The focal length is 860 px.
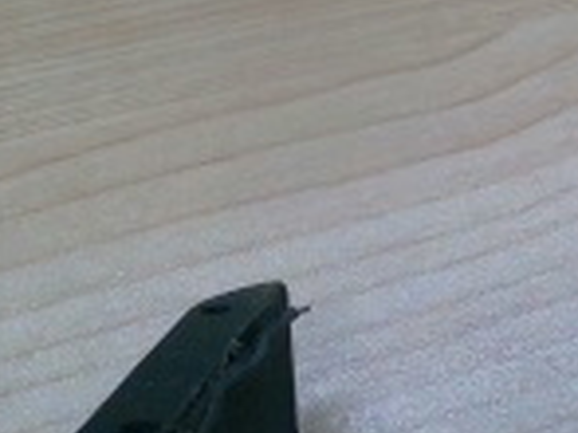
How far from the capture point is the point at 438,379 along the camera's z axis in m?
0.108

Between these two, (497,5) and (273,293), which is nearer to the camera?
(273,293)

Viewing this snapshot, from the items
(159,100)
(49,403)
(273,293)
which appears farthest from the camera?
(159,100)

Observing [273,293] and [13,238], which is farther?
[13,238]

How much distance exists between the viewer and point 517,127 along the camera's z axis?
0.426 feet

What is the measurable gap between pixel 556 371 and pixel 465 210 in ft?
0.093

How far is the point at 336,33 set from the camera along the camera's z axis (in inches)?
5.81

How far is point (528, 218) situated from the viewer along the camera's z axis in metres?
0.120

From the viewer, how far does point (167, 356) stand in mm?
82

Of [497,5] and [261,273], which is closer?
[261,273]

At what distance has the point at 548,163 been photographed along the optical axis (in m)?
0.125

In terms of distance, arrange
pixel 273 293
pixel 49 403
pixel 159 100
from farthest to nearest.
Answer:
pixel 159 100 > pixel 49 403 > pixel 273 293

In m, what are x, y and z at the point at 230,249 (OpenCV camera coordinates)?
(-0.008, 0.005, 0.126)

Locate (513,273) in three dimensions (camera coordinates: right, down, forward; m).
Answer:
(0.031, 0.008, 0.115)

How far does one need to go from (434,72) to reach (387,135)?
0.049 ft

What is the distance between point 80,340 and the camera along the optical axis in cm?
12.2

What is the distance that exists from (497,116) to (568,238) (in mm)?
25

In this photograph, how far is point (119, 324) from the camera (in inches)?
4.80

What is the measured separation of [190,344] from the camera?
0.275ft

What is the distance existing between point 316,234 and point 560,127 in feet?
0.135

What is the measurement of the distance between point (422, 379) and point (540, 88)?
0.054m

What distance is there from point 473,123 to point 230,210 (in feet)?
0.129

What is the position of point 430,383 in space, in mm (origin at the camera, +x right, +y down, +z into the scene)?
(18, 22, 108)
